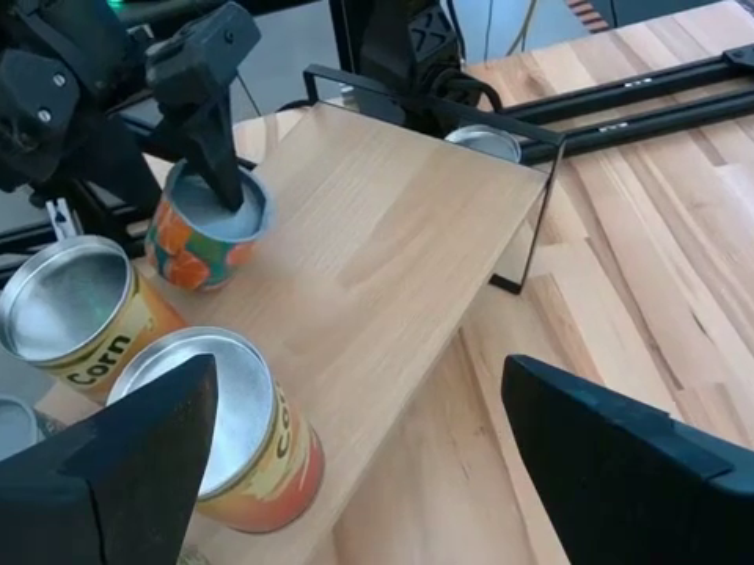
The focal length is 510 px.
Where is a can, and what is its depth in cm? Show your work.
Position in the image: (84, 313)
Edges: (31, 363), (133, 267)
Apparent size = √((133 − 31)² + (363 − 267)²) = 140 px
Physical size ≈ 6.0 cm
Distance from the camera = focal length × physical size ÷ apparent size = 510 × 6.0 ÷ 140 = 21.9 cm
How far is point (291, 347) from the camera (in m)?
0.305
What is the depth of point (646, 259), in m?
0.451
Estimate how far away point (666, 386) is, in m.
0.391
